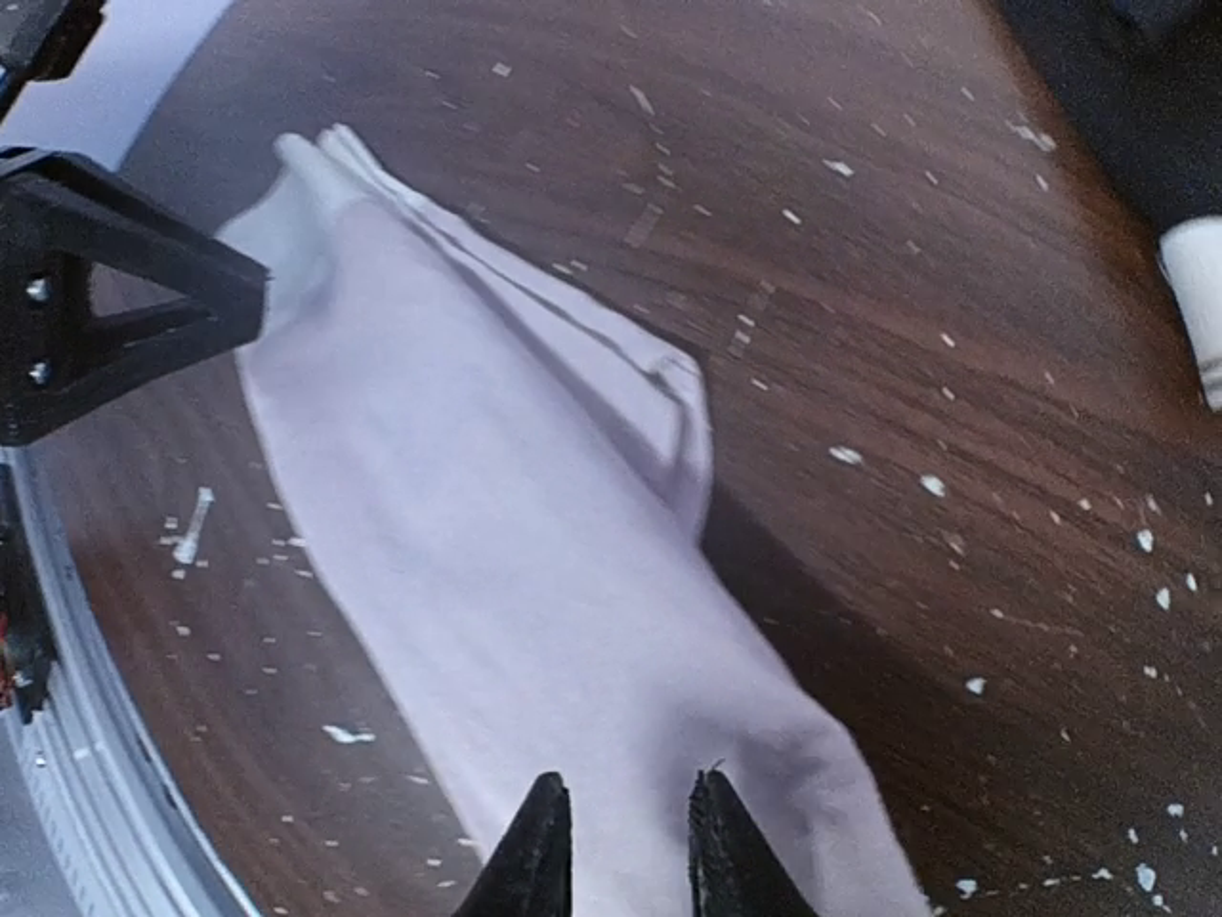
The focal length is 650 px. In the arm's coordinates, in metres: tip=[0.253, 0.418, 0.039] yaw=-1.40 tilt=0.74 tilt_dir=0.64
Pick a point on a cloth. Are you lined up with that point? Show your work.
Cloth: pixel (489, 449)
Going straight down, the gripper lands at: (682, 764)
Offset right in the picture ~ -0.044 m
Offset up in the picture ~ 0.068 m
Picture right, in the arm's axes = (cos(yaw), sin(yaw)) = (cos(-1.40), sin(-1.40)) = (0.170, -0.985)
Picture up, in the arm's axes = (-sin(yaw), cos(yaw)) = (0.985, 0.170)
Move = offset right * picture right + offset up * picture up = -0.044 * (0.170, -0.985) + 0.068 * (0.985, 0.170) = (0.059, 0.055) m
Goal = tip + move = (0.253, 0.418) + (0.059, 0.055) = (0.312, 0.473) m
Distance to move = sqrt(0.059**2 + 0.055**2) = 0.081 m
Lined up (within 0.02 m)? 0.081 >= 0.02, so no
